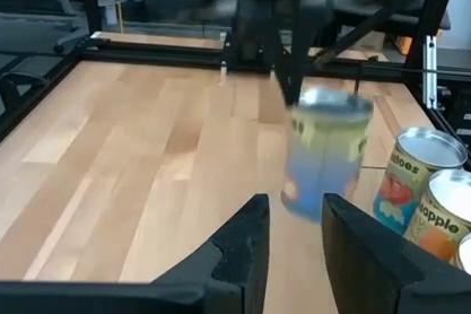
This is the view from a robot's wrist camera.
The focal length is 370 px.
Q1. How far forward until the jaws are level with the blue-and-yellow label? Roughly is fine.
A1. 177 millimetres

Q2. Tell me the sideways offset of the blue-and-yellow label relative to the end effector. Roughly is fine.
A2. Right by 42 millimetres

